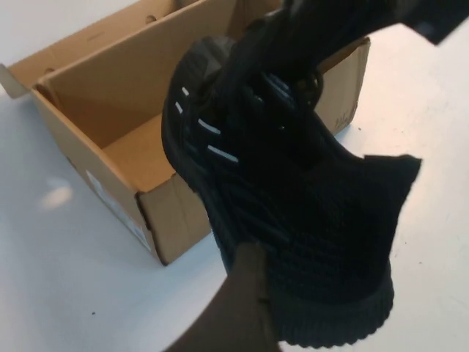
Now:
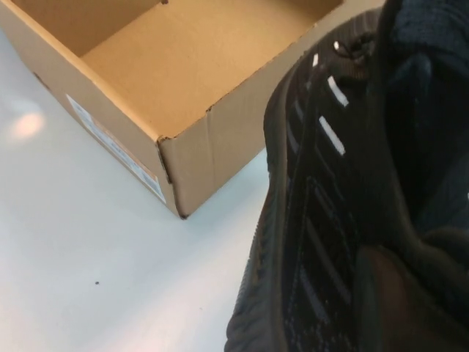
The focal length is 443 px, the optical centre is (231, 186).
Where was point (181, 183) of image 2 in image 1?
[159, 232]
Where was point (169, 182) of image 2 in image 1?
[148, 228]
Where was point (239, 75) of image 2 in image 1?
hidden
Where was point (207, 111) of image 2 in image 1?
[172, 176]
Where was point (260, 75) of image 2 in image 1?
hidden
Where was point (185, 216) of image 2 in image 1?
[166, 263]
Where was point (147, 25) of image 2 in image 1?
[155, 125]
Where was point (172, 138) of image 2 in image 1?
[146, 192]
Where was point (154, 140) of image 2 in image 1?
[133, 193]
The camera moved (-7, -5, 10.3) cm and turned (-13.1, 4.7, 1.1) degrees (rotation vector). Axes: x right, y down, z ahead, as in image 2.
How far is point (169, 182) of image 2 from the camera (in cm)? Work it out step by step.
Match in image 1: (148, 228)
Lens distortion: small
Without the rotation = (148, 228) rotated by (13.1, -4.7, -1.1) degrees = (109, 128)
Shift in x = 109 - 169 = -60 px
Pixels from centre = 109 - 231 = -122 px
Depth = (focal length × move right - pixels from centre × move ahead) / shift = (443 × (-7) - (-122) × 10.3) / (-60) = (-3101 - (-1256.6)) / (-60) = -1844.4 / (-60) = 30.7 cm
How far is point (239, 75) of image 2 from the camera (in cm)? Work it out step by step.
Match in image 1: hidden, so can't triangulate
Estimated depth ≈ 43.8 cm
